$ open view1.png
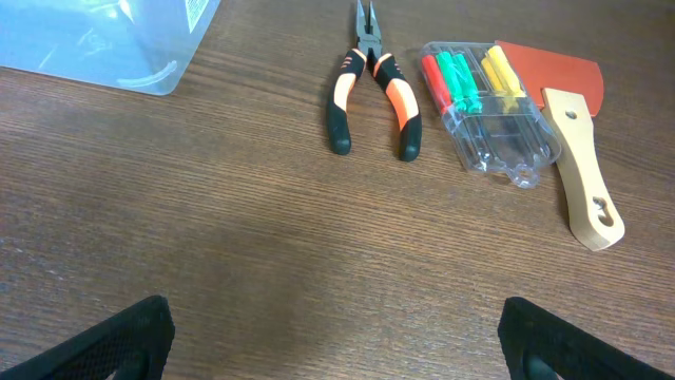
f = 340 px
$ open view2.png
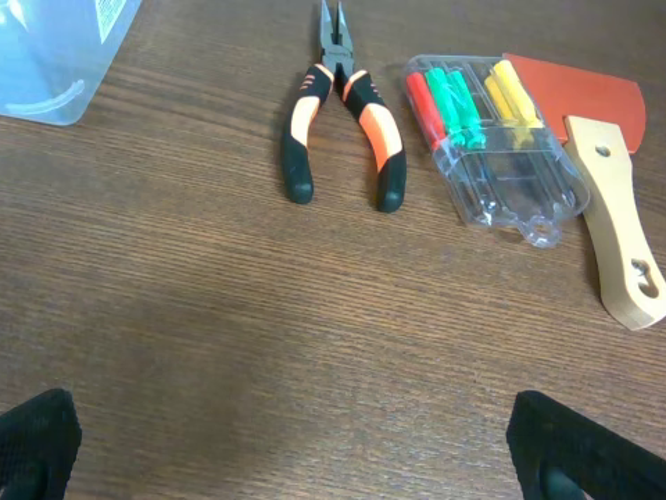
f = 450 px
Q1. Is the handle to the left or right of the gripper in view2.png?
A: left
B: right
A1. B

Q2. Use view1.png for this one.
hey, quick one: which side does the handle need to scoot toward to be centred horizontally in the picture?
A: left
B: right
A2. A

